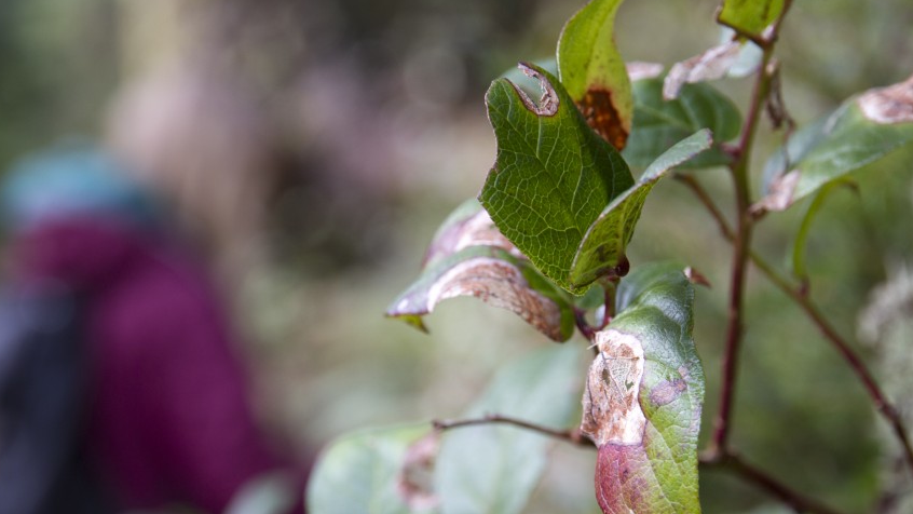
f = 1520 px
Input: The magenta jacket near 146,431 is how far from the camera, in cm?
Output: It's about 211.0 cm away.
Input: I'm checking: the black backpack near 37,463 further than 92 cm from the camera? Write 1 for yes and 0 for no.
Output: 1
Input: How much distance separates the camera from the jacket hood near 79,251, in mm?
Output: About 2084 mm from the camera.
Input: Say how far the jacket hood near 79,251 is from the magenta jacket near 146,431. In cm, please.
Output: Straight line: 26.4 cm.
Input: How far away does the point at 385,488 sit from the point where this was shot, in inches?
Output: Roughly 39.3 in.
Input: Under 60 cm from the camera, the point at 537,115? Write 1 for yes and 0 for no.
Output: 0
